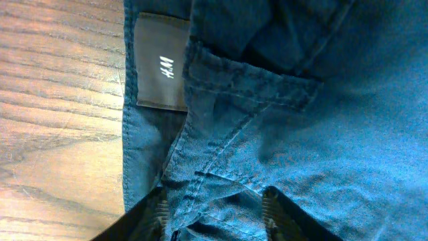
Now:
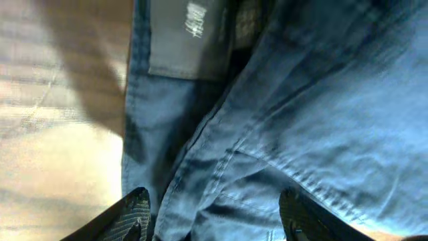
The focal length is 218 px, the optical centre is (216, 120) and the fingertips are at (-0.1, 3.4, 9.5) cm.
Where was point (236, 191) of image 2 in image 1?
[217, 212]
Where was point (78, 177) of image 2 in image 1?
[91, 185]
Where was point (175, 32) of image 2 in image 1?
[154, 76]
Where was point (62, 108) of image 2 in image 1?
[79, 129]
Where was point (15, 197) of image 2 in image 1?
[46, 197]
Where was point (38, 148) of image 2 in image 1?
[63, 159]
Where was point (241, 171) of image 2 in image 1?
[216, 192]
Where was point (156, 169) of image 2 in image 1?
[149, 184]
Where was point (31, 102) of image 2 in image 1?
[59, 125]
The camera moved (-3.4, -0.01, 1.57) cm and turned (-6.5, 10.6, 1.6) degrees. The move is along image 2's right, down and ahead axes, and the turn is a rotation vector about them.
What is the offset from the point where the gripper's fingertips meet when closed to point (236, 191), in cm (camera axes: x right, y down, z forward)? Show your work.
In image 1: (217, 212)
Lens distortion: small
Corrected for the turn = (217, 212) rotated by (6.5, -10.6, -1.6) degrees = (179, 186)
Disparity in x = 179 - 236 = -57 px
Pixels from centre = 179 - 216 = -37 px
Depth = (focal length × move right - pixels from centre × move ahead) / disparity = (218 × (-3.4) - (-37) × 1.57) / (-57) = (-741.2 - (-58.09)) / (-57) = -683.11 / (-57) = 12.0 cm
Right of the camera = (x - centre x) × depth / focal length = (236 - 216) × 12.0 / 218 = 1.1 cm
Down from the camera = (y - centre y) × depth / focal length = (191 - 120) × 12.0 / 218 = 3.9 cm
Offset = (right, down, depth) - fingertips = (1.1, 3.9, 12.0) - (-0.1, 3.4, 9.5) = (1.2, 0.5, 2.5) cm
Between the fingers? no
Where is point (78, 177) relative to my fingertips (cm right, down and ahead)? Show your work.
In image 1: (91, 185)
Lens distortion: small
Corrected for the turn = (91, 185) rotated by (6.5, -10.6, -1.6) degrees = (37, 170)
Disparity in x = 37 - 78 = -41 px
Pixels from centre = 37 - 216 = -179 px
Depth = (focal length × move right - pixels from centre × move ahead) / disparity = (218 × (-3.4) - (-179) × 1.57) / (-41) = (-741.2 - (-281.03)) / (-41) = -460.17 / (-41) = 11.2 cm
Right of the camera = (x - centre x) × depth / focal length = (78 - 216) × 11.2 / 218 = -7.1 cm
Down from the camera = (y - centre y) × depth / focal length = (177 - 120) × 11.2 / 218 = 2.9 cm
Offset = (right, down, depth) - fingertips = (-7.1, 2.9, 11.2) - (-0.1, 3.4, 9.5) = (-7.0, -0.5, 1.7) cm
Between the fingers? no
